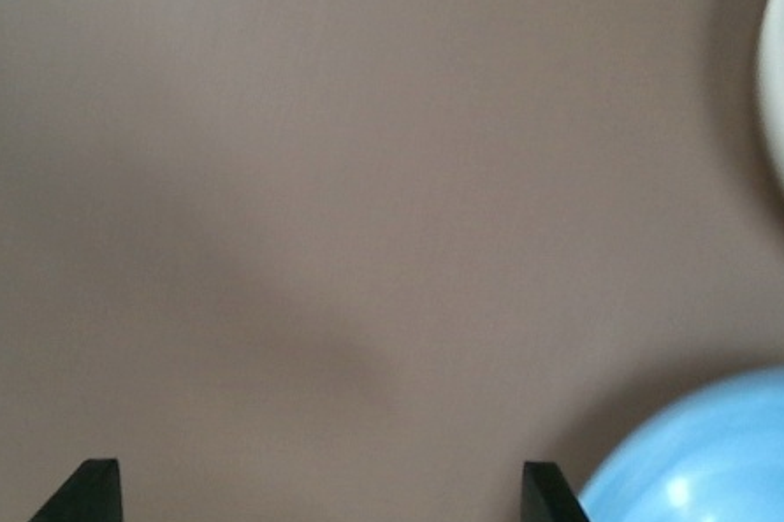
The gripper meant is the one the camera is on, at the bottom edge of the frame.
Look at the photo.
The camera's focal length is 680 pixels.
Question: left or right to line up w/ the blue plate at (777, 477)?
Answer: right

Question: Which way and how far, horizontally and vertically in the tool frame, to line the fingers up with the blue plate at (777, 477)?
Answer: right 0.160 meters, then down 0.030 meters

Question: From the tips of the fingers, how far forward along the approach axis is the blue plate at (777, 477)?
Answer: around 0.079 meters

